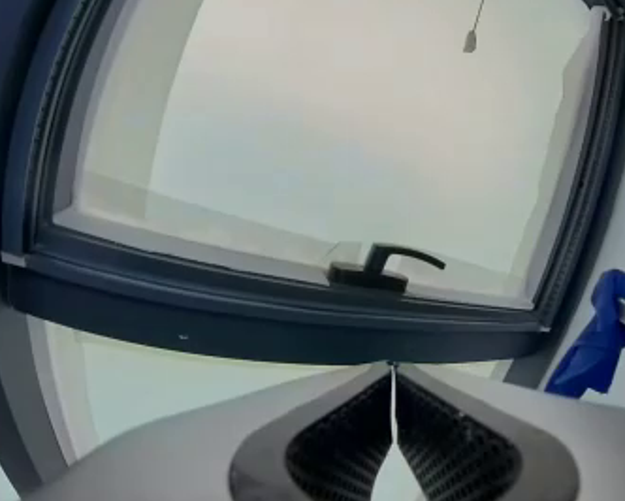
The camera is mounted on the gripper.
Operator: Estimate, in the real 3D scene, the distance from the handle at [377, 272] to the surface at [281, 85]. Measure in inches.
Robot: 10.4 inches.
Operator: how far is it the surface at [266, 17] to the surface at [240, 8]
Measure in inches.
Robot: 1.3 inches.
Operator: Report the point-to-point distance between the surface at [345, 44] and the surface at [349, 243]. Measure in inches.
Robot: 10.4 inches.
Operator: Would the surface at [230, 147] be farther from the viewpoint than the surface at [362, 215]?
Robot: No.
Operator: Let me know the depth of the handle at [377, 272]. Measure in inches.
Robot: 14.7 inches.
Operator: what depth is the surface at [266, 17] at
Measure in inches.
Robot: 11.0 inches.
Operator: How distant is the surface at [230, 147] from the surface at [362, 215]? Measure in inches.
Robot: 7.4 inches.
